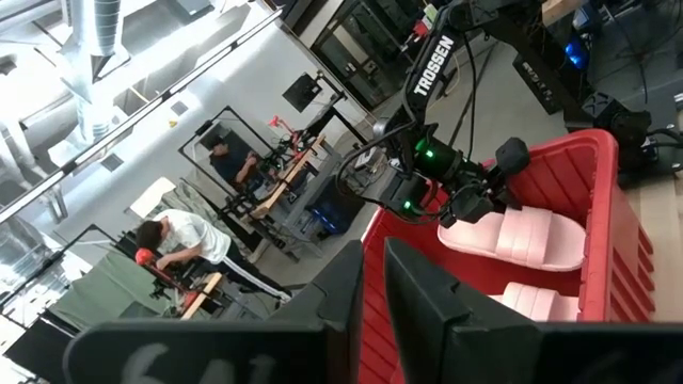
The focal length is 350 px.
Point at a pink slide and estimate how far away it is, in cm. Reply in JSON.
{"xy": [529, 238], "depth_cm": 55.6}
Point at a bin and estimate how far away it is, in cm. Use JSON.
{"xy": [566, 185], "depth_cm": 54.8}
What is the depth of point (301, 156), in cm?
381.0
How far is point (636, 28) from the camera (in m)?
2.15
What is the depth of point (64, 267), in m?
3.24
